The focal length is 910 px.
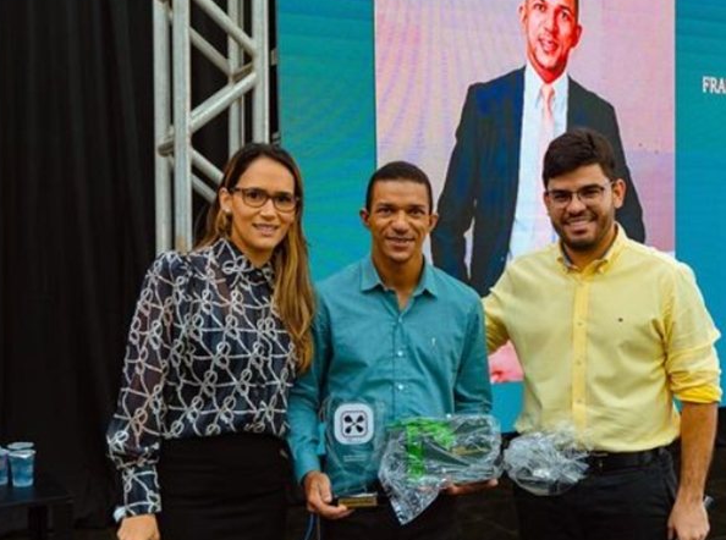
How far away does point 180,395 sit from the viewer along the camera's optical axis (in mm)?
1796

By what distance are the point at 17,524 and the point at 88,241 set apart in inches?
56.2

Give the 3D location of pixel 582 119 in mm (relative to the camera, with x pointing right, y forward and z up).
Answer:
(861, 3590, 591)

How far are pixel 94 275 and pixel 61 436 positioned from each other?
2.63 ft

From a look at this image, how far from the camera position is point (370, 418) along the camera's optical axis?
193cm

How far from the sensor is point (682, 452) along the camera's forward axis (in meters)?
1.99

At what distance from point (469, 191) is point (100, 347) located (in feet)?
6.84

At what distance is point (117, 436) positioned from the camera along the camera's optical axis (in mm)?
1744

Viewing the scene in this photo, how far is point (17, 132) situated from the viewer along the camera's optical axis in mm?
4319

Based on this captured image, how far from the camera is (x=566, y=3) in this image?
11.6 feet

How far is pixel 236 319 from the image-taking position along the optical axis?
181 cm

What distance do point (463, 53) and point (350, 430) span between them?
183 centimetres

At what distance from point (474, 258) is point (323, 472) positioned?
5.21ft

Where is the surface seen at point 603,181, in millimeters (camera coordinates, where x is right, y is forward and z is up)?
(512, 1943, 188)

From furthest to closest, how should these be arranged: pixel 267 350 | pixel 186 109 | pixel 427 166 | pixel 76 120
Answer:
pixel 76 120 > pixel 427 166 > pixel 186 109 > pixel 267 350

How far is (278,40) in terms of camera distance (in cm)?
288

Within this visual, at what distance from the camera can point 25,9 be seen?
14.0ft

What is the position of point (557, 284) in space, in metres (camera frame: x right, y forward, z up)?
(0.44, 2.07, -0.03)

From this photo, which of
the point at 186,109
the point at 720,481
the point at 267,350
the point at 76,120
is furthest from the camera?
the point at 720,481

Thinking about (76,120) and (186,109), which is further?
(76,120)

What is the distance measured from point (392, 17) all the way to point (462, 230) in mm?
796

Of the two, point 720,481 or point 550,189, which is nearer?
point 550,189
